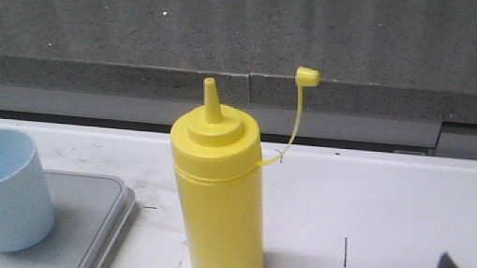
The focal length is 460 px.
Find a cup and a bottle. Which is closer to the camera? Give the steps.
Cup: at (19, 210), depth ≈ 35.8 cm
Bottle: at (215, 140), depth ≈ 29.5 cm
Compare the depths: 29.5 < 35.8
Answer: bottle
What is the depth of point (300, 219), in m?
0.478
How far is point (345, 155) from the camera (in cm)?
55.9
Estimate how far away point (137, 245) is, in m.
0.447
